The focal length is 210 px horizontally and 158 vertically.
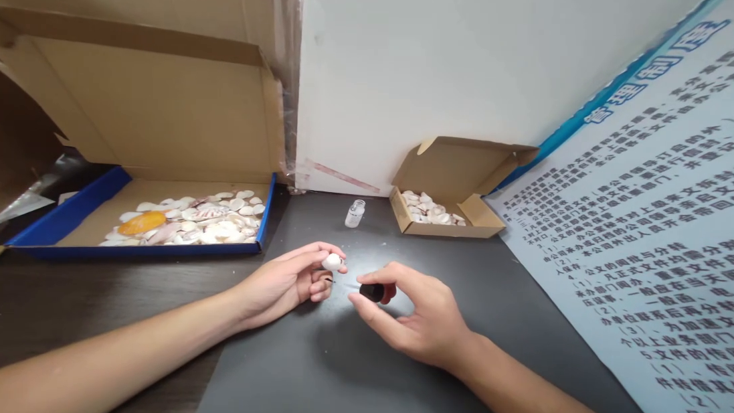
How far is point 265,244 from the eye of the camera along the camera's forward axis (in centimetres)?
29.6

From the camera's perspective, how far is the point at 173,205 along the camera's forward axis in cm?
30.0

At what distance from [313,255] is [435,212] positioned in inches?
10.69

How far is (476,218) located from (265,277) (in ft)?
1.329

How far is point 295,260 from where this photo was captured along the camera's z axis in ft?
0.685

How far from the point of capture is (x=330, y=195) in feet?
1.395

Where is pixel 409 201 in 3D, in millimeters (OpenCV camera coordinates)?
(76, -12, 406)

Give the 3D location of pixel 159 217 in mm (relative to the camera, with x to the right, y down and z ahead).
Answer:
(-298, 21, 265)

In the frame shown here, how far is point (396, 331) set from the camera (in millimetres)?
166

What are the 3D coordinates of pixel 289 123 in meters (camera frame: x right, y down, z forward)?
(-0.117, -0.164, 0.305)

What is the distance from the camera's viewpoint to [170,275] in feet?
0.742

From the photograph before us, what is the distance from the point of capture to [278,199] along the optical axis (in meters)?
0.380

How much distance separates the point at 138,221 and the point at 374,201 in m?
0.383

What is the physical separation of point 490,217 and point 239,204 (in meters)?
0.450

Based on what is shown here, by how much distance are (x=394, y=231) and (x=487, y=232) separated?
168 millimetres

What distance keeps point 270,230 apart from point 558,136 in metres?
0.492

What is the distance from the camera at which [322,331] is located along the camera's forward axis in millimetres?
220

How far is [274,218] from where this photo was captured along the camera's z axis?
338 millimetres
